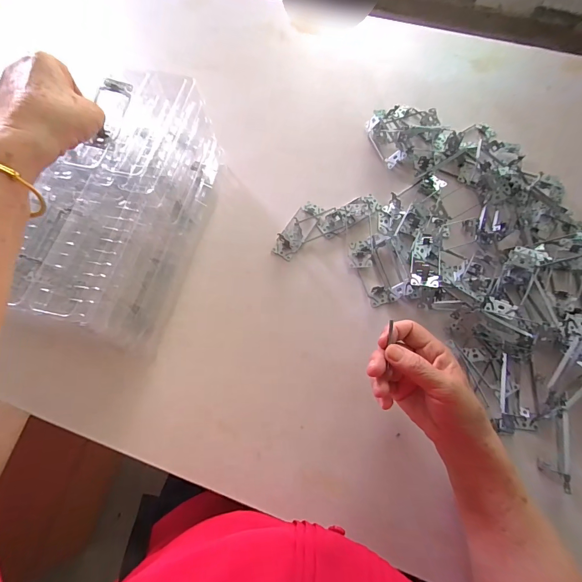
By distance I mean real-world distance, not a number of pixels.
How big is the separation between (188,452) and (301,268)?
28.1cm

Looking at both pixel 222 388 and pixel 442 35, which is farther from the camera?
pixel 442 35

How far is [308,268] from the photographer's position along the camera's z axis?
48.6 cm

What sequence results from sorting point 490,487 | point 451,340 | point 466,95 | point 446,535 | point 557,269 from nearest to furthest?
point 490,487, point 446,535, point 451,340, point 557,269, point 466,95

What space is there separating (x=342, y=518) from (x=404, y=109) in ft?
2.09

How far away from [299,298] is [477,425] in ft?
0.82

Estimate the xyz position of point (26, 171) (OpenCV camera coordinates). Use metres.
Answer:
(-0.213, -0.096, 0.267)

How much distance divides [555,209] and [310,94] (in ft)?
1.51

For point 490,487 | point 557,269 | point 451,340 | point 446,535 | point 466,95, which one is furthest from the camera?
point 466,95

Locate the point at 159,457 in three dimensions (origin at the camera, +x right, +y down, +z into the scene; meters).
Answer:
(-0.159, 0.201, 0.401)

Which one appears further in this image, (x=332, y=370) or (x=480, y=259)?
(x=480, y=259)

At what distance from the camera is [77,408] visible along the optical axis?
41.3cm

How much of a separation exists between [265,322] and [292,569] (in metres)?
0.27

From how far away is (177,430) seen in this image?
41.4 cm

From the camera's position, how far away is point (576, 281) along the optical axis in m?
0.46

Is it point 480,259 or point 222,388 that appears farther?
point 480,259

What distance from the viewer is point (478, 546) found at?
0.33 meters

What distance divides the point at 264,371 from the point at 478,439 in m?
0.25

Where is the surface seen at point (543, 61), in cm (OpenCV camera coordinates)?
(50.5, -45.8, 66.4)

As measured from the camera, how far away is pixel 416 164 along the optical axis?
0.55m

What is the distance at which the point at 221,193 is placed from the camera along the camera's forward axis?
540mm

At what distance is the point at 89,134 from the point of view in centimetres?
31.8

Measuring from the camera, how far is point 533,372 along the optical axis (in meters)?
0.43
